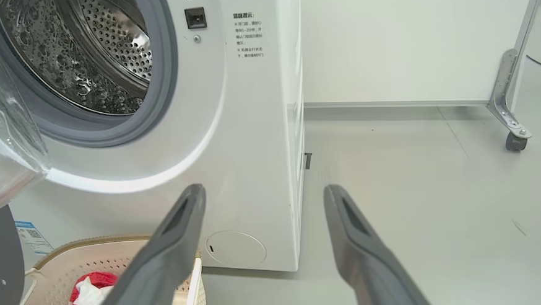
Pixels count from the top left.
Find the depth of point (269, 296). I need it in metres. Approximately 0.523m.
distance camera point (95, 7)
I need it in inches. Approximately 25.9in.
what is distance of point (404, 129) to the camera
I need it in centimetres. Approximately 95.9cm.
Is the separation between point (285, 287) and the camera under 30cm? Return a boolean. False
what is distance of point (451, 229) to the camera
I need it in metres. Approximately 0.637m.
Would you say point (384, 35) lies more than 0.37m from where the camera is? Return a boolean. True
